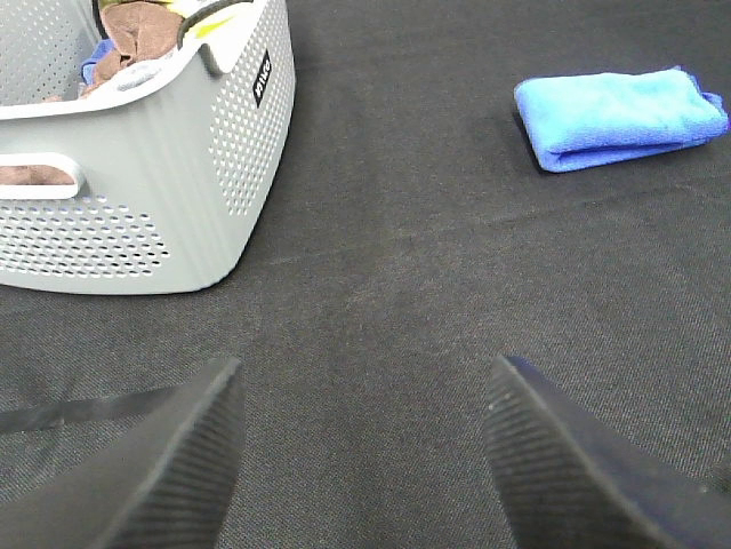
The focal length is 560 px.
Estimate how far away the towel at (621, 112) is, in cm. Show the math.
Real size ~ 18.4 cm
Endpoints: (527, 128), (720, 96)
Size in pixels = sqrt((720 - 527)**2 + (128 - 96)**2) = 196 px
Distance = focal length * real size / size in pixels = 560 * 18.4 / 196 = 52.6 cm
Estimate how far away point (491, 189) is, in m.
0.52
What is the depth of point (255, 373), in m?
0.41
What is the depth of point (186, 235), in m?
0.40
